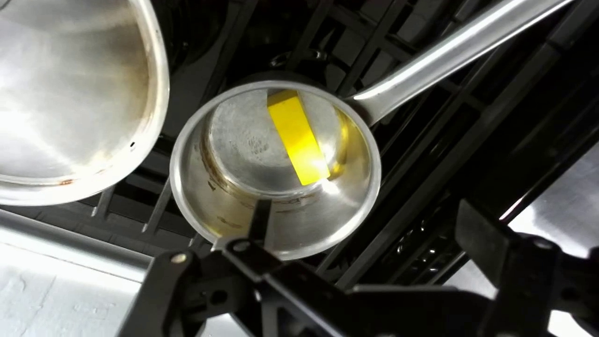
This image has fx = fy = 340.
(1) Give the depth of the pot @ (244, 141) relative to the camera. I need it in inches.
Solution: Approximately 12.5 inches.
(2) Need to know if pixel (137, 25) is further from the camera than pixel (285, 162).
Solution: No.
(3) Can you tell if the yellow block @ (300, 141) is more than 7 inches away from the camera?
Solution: Yes.
